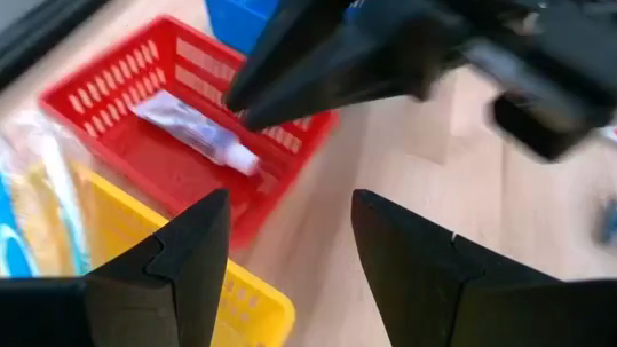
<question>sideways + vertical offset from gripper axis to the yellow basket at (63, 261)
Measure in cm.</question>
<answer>left 10.3, down 5.5</answer>
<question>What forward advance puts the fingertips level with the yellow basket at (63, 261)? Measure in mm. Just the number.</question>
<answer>47</answer>
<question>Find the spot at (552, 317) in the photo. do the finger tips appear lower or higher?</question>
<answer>higher</answer>
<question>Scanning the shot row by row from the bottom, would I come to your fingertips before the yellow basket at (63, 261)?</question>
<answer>no</answer>
